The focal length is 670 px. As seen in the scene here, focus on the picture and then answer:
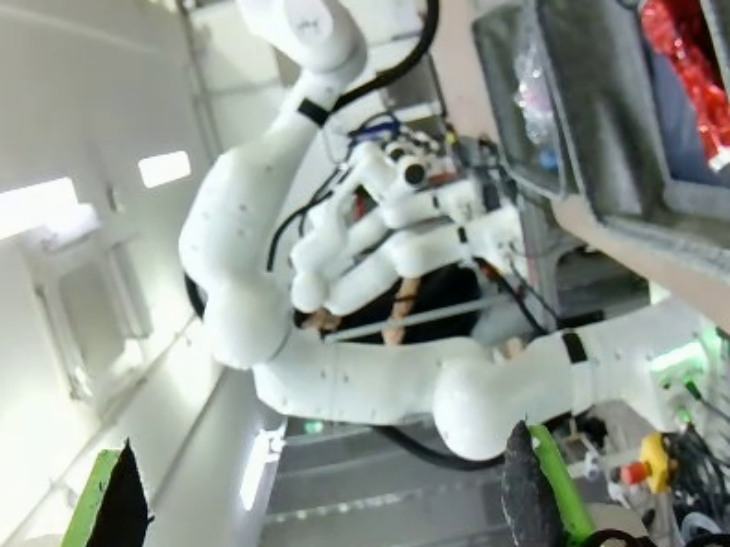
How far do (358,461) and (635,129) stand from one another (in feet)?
15.552

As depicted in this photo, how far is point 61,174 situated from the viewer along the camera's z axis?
10.546 feet

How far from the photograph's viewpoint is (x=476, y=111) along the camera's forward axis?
2126 millimetres

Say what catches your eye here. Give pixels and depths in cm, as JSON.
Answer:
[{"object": "red can", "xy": [694, 74], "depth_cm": 38.5}]

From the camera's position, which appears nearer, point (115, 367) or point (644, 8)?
point (644, 8)

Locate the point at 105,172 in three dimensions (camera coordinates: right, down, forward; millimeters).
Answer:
(-1534, -611, 3779)

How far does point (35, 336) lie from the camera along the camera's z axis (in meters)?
2.647

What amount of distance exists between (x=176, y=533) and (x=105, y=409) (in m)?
0.894

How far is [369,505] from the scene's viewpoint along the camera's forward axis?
4.565m

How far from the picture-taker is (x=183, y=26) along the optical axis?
617.7cm

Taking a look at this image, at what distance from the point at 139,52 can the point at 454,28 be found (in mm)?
3552

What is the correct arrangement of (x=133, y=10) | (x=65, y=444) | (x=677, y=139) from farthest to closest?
(x=133, y=10), (x=65, y=444), (x=677, y=139)

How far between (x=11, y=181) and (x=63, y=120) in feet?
2.520

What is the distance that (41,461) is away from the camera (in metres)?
2.435

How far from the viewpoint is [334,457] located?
5125mm

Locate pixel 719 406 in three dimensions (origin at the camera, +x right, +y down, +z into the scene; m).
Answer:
(0.484, 0.176, 0.813)

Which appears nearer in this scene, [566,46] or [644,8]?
[644,8]

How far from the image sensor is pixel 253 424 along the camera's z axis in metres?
5.375
